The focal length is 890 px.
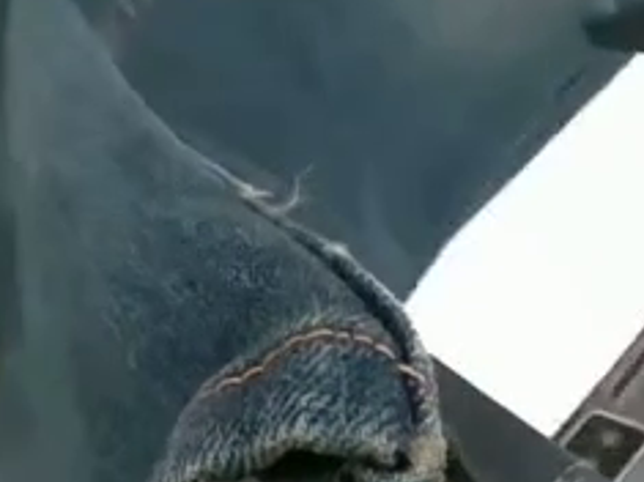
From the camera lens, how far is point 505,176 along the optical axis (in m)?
0.43

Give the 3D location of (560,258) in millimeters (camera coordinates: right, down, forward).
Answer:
(122, 9, 461)

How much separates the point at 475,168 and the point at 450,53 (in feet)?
0.18

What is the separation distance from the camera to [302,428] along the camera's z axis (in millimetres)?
78

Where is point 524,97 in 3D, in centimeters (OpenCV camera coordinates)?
(9.7, -6.9, 42.8)

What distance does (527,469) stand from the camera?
74 millimetres

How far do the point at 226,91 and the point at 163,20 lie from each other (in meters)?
0.04

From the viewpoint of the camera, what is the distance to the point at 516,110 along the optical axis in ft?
1.40

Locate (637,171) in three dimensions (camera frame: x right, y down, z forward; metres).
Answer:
(0.171, -0.038, 0.487)

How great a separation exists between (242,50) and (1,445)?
0.18 meters

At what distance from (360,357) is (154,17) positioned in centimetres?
29.0

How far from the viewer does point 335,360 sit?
8.5 centimetres

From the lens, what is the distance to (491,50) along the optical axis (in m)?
0.41

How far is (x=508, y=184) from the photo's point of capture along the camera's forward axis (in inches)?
17.47

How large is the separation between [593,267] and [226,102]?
222mm

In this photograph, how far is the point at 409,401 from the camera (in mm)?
85

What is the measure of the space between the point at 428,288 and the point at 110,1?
7.62 inches

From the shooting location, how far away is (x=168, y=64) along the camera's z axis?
0.35 meters
